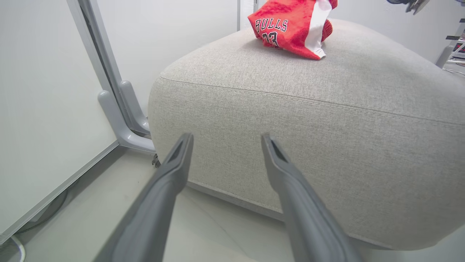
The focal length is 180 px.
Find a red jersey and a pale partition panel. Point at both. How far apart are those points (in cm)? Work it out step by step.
Red jersey: pixel (290, 27), depth ≈ 28.0 cm
Pale partition panel: pixel (36, 109), depth ≈ 35.7 cm
Difference in the image plane ≈ 52.8 cm
Depth difference = 35.7 − 28.0 = 7.7 cm
Straight-line distance = √(difference in the image plane² + depth difference²) = √(52.8² + 7.7²) = 53.4 cm
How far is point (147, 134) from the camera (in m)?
0.632
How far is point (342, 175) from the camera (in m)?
0.230
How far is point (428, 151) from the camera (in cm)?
18.7
